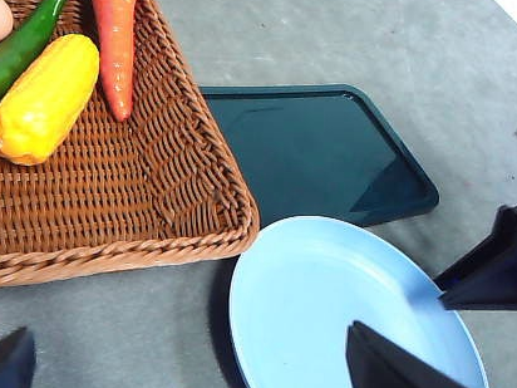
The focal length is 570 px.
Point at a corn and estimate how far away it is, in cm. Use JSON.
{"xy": [37, 113], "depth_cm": 34.1}
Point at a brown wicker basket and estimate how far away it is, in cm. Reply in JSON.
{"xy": [146, 190], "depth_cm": 40.3}
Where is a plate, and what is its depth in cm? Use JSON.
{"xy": [315, 274], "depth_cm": 42.8}
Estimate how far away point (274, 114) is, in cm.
53.5
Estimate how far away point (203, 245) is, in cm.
32.7
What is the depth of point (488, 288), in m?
0.39
